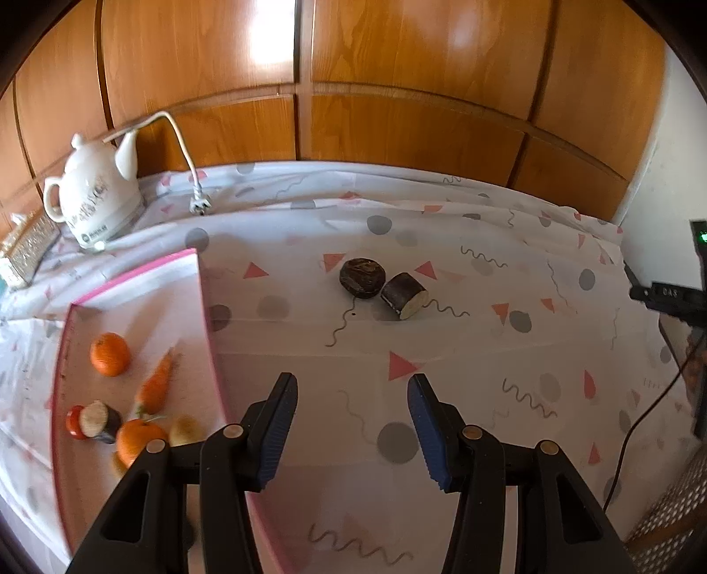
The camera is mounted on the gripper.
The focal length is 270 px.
> In this picture, how far from the camera is the spot at pixel (461, 361)?
22.2 cm
> Report the depth value at the spot at pixel (355, 253).
29.9 cm
> Who is nearer to the camera, the spot at pixel (449, 360) or the spot at pixel (380, 219)?
The spot at pixel (449, 360)
> Find the distance between the spot at pixel (515, 299) and the camera.
27.6 cm
> Please report the distance between the lens and the spot at pixel (288, 238).
30.2 cm
> How far is the spot at pixel (471, 267) from me, looking through this camera?
30.3 cm
